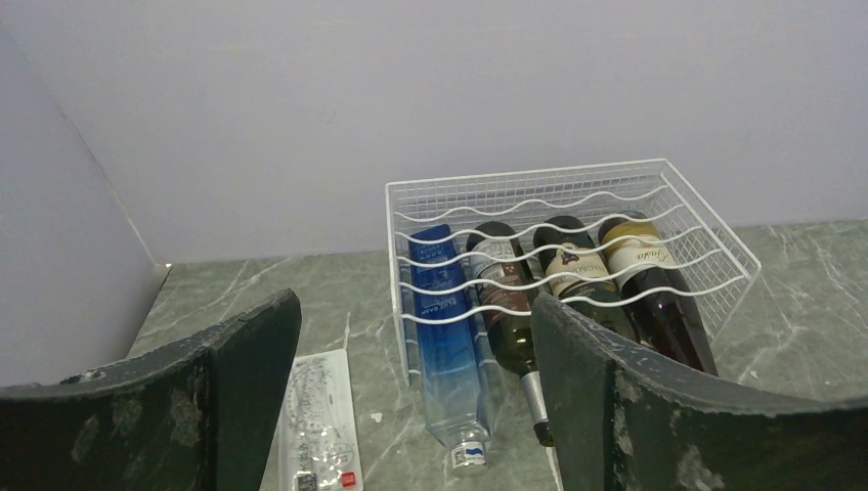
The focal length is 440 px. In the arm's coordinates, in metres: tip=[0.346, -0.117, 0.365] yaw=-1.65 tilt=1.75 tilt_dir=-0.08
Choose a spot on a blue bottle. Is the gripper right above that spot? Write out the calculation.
Blue bottle: at (453, 378)
Spot straight below the gripper: below the image
Error right in the image ≈ 0.022 m
Error up in the image ≈ 0.147 m
Image right, in the arm's axes = (cos(yaw), sin(yaw)) = (cos(-1.65), sin(-1.65)) = (-0.079, -0.997)
Image up, in the arm's axes = (-sin(yaw), cos(yaw)) = (0.997, -0.079)
Move = error right * image right + error up * image up = 0.022 * (-0.079, -0.997) + 0.147 * (0.997, -0.079) = (0.145, -0.034) m
Goal = tip + move = (0.346, -0.117) + (0.145, -0.034) = (0.491, -0.151) m
Distance to move = sqrt(0.145^2 + (-0.034)^2) = 0.149 m
Lined up (within 0.02 m)? 0.149 >= 0.02, so no
